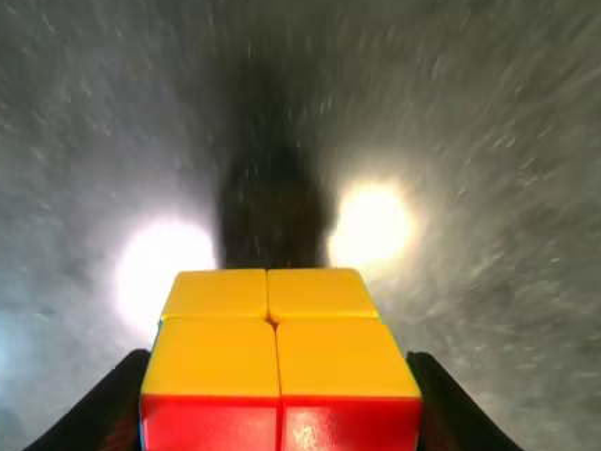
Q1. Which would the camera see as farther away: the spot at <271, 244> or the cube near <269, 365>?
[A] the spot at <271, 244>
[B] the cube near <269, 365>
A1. A

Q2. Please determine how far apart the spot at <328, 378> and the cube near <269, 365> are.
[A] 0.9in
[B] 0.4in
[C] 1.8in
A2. B

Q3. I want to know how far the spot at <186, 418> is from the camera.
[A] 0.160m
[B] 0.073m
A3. B

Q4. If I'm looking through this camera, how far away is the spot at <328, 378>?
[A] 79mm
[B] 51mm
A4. A

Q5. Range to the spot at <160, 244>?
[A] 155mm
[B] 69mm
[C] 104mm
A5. A

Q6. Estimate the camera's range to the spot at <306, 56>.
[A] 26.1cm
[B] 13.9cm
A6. B

